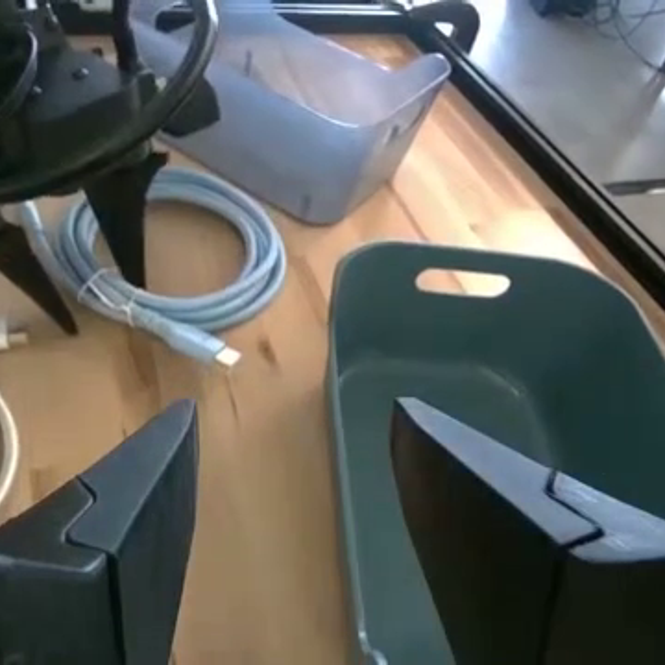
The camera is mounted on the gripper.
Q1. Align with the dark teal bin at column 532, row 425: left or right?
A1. right

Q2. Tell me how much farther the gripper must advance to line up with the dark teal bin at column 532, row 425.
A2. 183 mm

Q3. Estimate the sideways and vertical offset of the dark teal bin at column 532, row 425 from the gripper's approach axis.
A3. 138 mm right; 102 mm down

